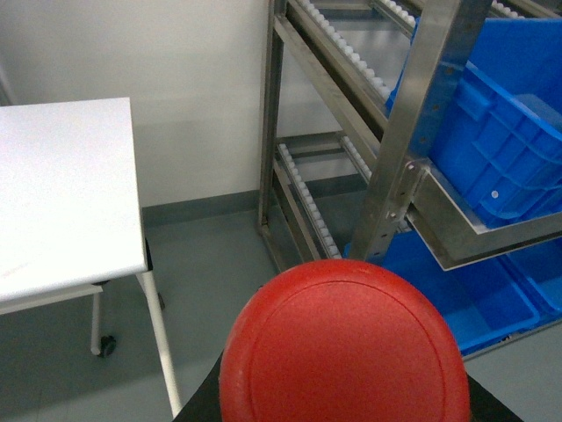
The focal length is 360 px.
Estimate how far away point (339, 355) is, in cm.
6.5
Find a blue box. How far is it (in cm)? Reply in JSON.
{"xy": [505, 133], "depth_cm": 45.0}
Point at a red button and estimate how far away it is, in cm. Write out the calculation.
Location: (344, 348)
Edges: (226, 340), (455, 340)
Apparent span = 455 - 226 = 229 px
Physical span: about 4.3 cm
Depth = focal length * physical span / apparent span = 360 * 4.3 / 229 = 6.8 cm
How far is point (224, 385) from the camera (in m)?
0.067
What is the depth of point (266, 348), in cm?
6.6
